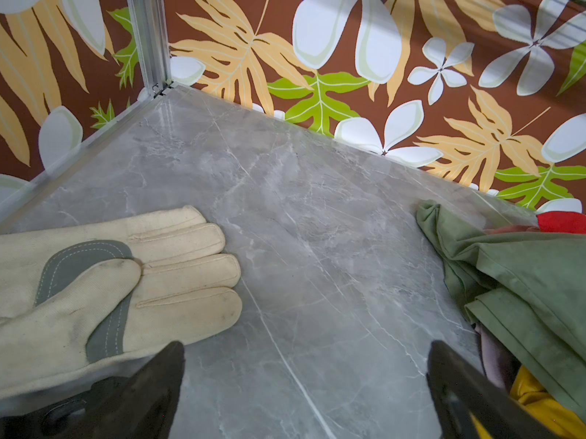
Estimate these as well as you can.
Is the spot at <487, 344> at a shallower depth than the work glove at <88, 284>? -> No.
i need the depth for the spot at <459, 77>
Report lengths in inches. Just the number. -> 15.8
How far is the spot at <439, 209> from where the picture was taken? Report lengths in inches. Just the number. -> 14.2
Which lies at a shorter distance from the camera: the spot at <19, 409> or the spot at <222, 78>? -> spot at <19, 409>
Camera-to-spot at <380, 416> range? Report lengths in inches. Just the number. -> 8.9
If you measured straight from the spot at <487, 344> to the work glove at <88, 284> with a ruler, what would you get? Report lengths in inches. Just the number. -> 16.5
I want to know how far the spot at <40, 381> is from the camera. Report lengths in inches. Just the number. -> 7.2
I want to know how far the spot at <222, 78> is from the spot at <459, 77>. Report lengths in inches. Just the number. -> 17.0
